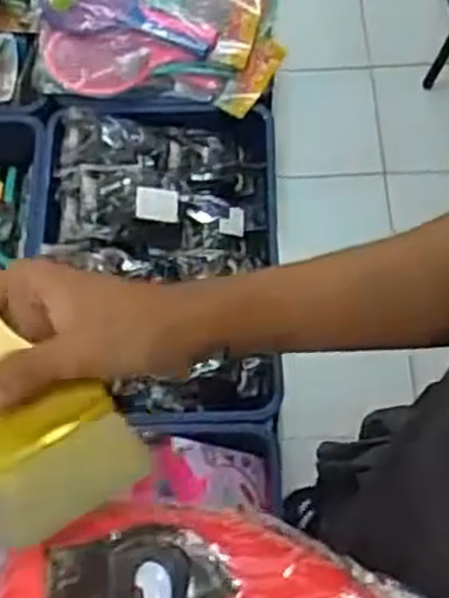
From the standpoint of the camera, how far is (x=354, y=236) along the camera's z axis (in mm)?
1805

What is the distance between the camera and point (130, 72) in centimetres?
148.3

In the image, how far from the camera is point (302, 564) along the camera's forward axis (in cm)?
38.2

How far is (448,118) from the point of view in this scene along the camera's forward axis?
184.7 centimetres

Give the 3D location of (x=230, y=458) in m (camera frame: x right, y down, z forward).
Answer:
(0.010, 0.244, 1.285)

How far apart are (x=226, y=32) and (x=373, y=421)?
1.046m

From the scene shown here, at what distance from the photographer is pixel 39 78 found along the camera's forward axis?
150.4cm

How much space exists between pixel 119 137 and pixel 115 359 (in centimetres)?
110.1

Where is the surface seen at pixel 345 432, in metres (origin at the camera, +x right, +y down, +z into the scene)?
(0.220, 0.242, 1.522)

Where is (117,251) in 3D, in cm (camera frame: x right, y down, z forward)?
(-17.4, -7.8, 136.0)

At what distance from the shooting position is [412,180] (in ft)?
5.908

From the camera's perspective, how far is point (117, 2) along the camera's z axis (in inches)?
59.91

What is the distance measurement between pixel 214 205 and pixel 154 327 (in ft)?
3.401

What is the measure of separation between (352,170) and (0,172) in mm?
733

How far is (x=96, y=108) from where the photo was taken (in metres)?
1.478

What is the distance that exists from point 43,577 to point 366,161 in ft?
5.033

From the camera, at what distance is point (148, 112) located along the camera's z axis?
149.3cm
